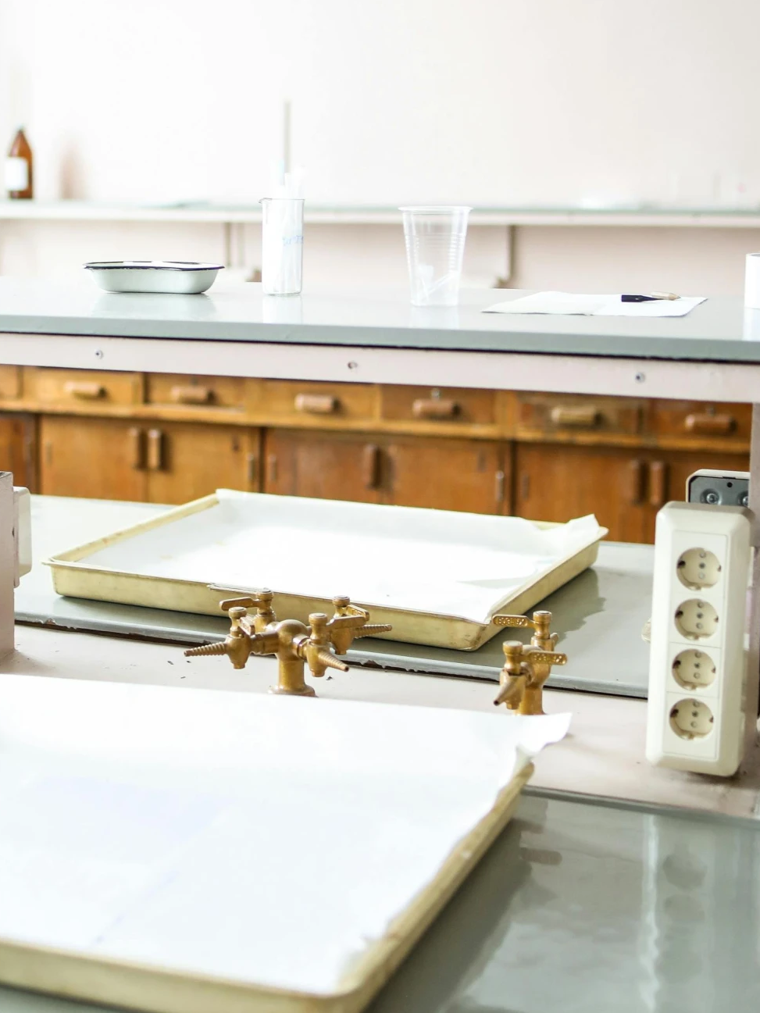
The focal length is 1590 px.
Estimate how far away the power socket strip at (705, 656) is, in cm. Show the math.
Edges: (703, 504), (694, 771)
Real size ≈ 21.0 cm
Size in the image = √((703 − 694)² + (771 − 504)²) = 267 px
Distance = focal length × real size / size in the image = 1590 × 21.0 / 267 = 125.1 cm
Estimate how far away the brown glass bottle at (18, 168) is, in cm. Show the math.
Edges: (20, 127), (21, 199)
Real size ≈ 21.0 cm
Size in the image = √((21 − 20)² + (199 − 127)²) = 72 px
Distance = focal length × real size / size in the image = 1590 × 21.0 / 72 = 463.8 cm
